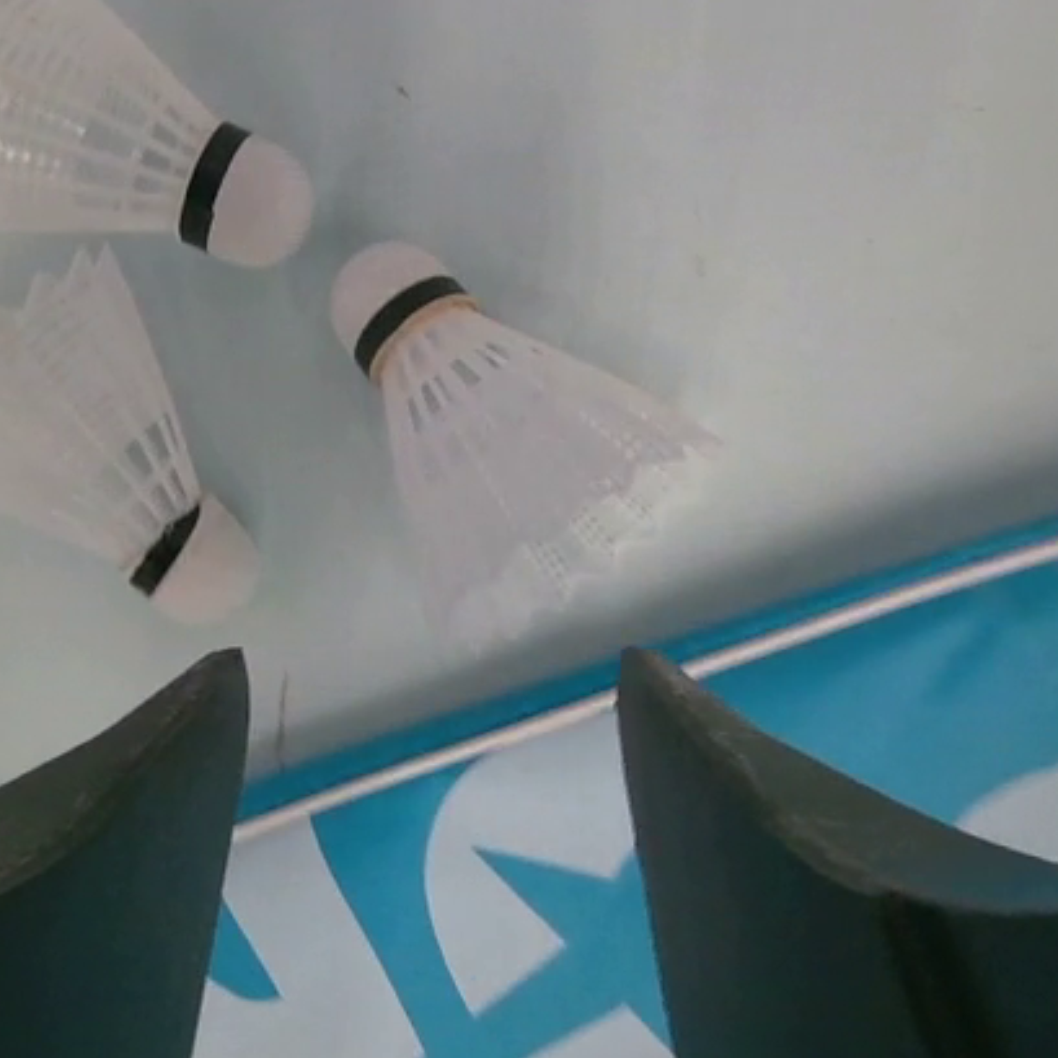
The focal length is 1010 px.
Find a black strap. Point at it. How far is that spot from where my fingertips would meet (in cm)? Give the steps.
Where the fingertips would meet: pixel (430, 653), depth: about 14.9 cm
Black strap: pixel (223, 143), depth: about 20.6 cm
Forward = object depth - fingertip depth = 20.6 - 14.9 = 5.7 cm
Right of the fingertips: about -4.3 cm
Down from the fingertips: about -9.7 cm
Distance = sqrt(forward^2 + right^2 + down^2) = sqrt(5.7^2 + (-4.3)^2 + (-9.7)^2) = 12.0 cm
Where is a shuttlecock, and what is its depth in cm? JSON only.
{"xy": [40, 122], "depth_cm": 21.4}
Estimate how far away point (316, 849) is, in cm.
23.1
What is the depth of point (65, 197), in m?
0.218
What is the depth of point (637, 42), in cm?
20.2
